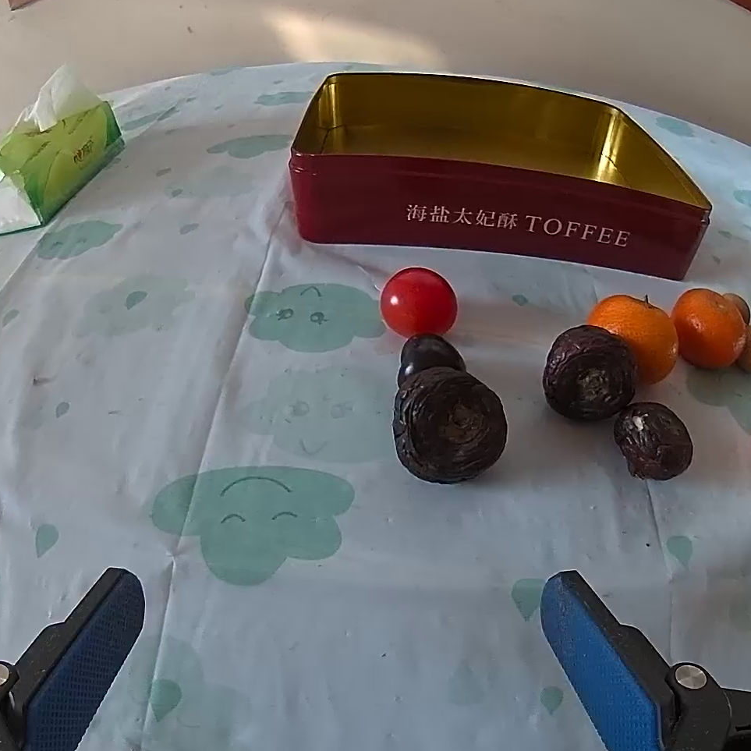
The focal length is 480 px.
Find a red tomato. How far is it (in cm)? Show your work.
Pixel: (419, 300)
Edges: (380, 304), (455, 298)
Size in pixels = √((455 − 380)² + (304 − 298)²) = 75 px
Actual size ≈ 3.0 cm
Depth = focal length × actual size / size in pixels = 480 × 3.0 / 75 = 19.2 cm
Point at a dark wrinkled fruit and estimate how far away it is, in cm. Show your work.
Pixel: (449, 423)
Edges: (450, 367), (450, 483)
Size in pixels = 483 − 367 = 116 px
Actual size ≈ 3.7 cm
Depth = focal length × actual size / size in pixels = 480 × 3.7 / 116 = 15.3 cm
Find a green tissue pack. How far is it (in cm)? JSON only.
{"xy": [68, 135], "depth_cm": 28.7}
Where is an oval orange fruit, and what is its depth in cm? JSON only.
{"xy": [644, 325], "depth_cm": 15.6}
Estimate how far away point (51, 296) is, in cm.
23.6
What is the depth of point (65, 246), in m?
0.266
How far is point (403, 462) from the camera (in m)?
0.155
